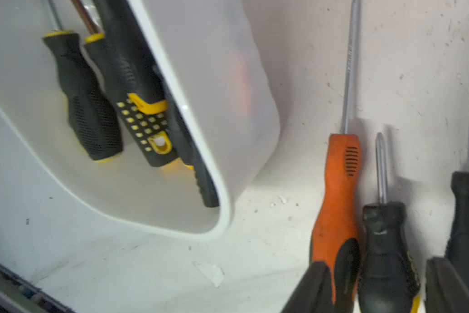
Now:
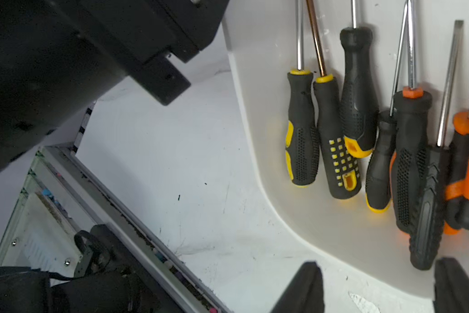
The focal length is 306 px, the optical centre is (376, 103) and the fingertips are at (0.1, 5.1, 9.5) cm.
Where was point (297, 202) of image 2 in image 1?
[105, 181]
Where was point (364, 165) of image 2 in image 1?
[170, 123]
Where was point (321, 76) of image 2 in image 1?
[90, 35]
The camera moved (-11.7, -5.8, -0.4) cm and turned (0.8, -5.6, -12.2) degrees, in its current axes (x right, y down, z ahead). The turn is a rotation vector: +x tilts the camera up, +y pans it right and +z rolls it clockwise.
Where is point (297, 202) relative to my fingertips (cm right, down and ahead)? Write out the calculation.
In image 1: (105, 181)
Lens distortion: small
Corrected for the turn = (105, 181) rotated by (-0.8, 5.6, 12.2) degrees = (144, 128)
Parallax in x = 144 - 297 = -153 px
Pixels from centre = 144 - 376 = -232 px
Depth = (focal length · move right - pixels from centre · move ahead) / parallax = (306 · (-11.7) - (-232) · (-0.4)) / (-153) = (-3580.2 - 92.8) / (-153) = -3673 / (-153) = 24.0 cm
Right of the camera ≈ -6.2 cm
Down from the camera ≈ 7.2 cm
Offset = (right, down, depth) - fingertips = (-6.2, 7.2, 24.0) - (0.1, 5.1, 9.5) = (-6.3, 2.1, 14.5) cm
Between the fingers? no
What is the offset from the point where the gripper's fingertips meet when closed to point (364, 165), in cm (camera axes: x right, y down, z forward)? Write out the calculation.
In image 1: (170, 123)
Lens distortion: small
Corrected for the turn = (170, 123) rotated by (-0.8, 5.6, 12.2) degrees = (211, 88)
Parallax in x = 211 - 364 = -153 px
Pixels from centre = 211 - 376 = -165 px
Depth = (focal length · move right - pixels from centre · move ahead) / parallax = (306 · (-11.7) - (-165) · (-0.4)) / (-153) = (-3580.2 - 66) / (-153) = -3646.2 / (-153) = 23.8 cm
Right of the camera ≈ -0.9 cm
Down from the camera ≈ 4.5 cm
Offset = (right, down, depth) - fingertips = (-0.9, 4.5, 23.8) - (0.1, 5.1, 9.5) = (-1.0, -0.6, 14.3) cm
Between the fingers? no
